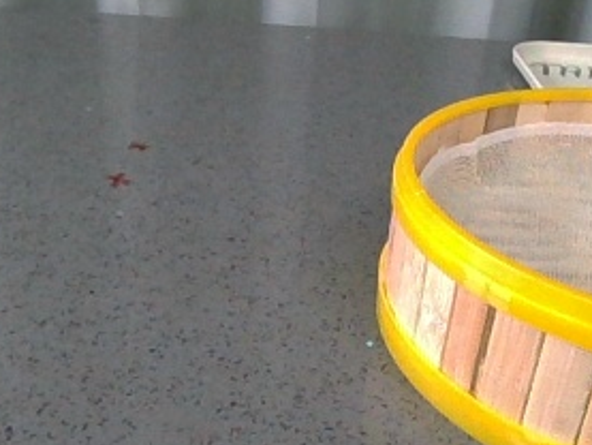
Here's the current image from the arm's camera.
Prompt: Depth to the spot at (319, 172), please. Give it in centimetres. Just the number.
Response: 49.2

Prompt: Find the distance between the spot at (84, 369) and the camera. Give it in centimetres. Just the number.
Response: 31.5

Prompt: Which is nearer in depth, the spot at (360, 182) or the spot at (479, 193)?
Response: spot at (479, 193)

Prompt: From the camera's point of view, is the spot at (231, 435) or the spot at (137, 298) farther away?
Response: spot at (137, 298)

Prompt: How far is the spot at (302, 390) from where the picture was taken? Give it in centimetres. Just the number.
Response: 31.2

Prompt: What's the length of the vector from the spot at (231, 435) to the spot at (302, 390)? Give it in centimetres. Just the number.
Response: 3.6

